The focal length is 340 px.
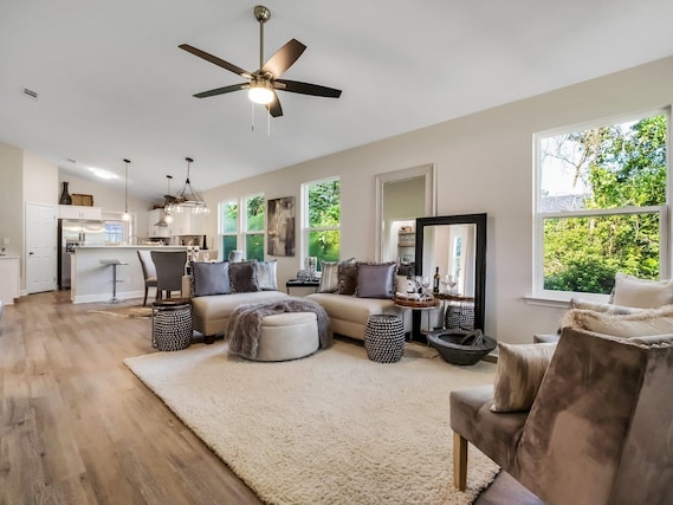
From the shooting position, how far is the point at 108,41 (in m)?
3.37

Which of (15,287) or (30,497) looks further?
(15,287)

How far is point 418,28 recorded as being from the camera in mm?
2677

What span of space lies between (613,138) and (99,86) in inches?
227

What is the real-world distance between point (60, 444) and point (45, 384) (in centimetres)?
111

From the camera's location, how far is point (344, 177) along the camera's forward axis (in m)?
5.21

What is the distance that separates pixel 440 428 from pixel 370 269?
7.61 ft

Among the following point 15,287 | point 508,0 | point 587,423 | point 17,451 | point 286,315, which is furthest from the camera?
point 15,287

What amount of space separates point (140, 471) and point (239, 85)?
2.60 m

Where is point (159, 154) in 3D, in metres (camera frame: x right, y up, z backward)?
(-3.46, 1.91, -6.51)

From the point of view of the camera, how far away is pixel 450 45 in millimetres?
2793

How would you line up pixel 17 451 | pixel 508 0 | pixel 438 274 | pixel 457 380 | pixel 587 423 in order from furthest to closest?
1. pixel 438 274
2. pixel 457 380
3. pixel 508 0
4. pixel 17 451
5. pixel 587 423

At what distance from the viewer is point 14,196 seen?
7.26 metres

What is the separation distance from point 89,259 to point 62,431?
5893 mm

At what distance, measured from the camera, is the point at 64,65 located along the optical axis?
12.7 feet

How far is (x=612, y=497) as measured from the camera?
95cm

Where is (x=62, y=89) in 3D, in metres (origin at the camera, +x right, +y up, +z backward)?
(-3.67, 2.18, -4.46)

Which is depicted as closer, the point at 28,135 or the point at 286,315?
the point at 286,315

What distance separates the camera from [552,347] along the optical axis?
1.34 m

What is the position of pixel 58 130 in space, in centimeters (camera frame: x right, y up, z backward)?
(-498, 218, -598)

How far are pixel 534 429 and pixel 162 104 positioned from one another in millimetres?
5275

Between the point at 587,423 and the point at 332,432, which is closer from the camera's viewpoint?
the point at 587,423

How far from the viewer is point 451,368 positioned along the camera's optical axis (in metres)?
3.14
